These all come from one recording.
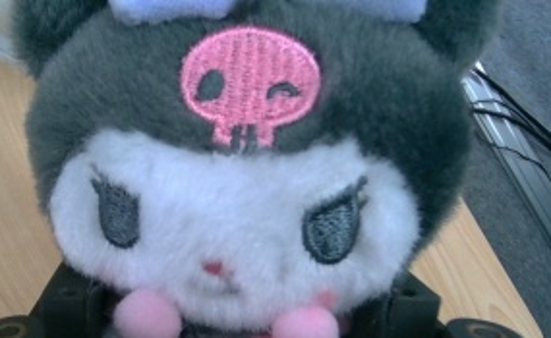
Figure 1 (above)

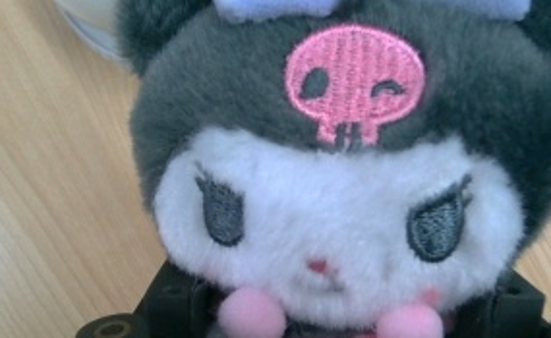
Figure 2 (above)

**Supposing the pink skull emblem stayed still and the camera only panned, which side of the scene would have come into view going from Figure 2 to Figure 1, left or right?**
right

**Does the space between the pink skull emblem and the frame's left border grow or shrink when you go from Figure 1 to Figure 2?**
grow

